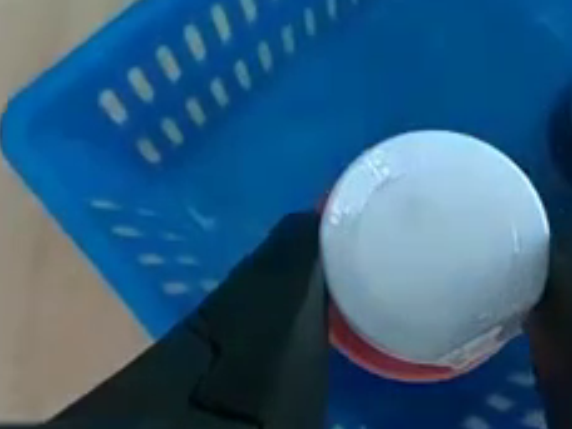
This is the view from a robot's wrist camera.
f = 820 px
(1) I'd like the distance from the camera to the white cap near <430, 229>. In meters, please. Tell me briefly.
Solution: The white cap near <430, 229> has a depth from the camera of 0.095m.
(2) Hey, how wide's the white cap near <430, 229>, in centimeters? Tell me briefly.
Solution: Width-wise, the white cap near <430, 229> comes in at 2.6cm.
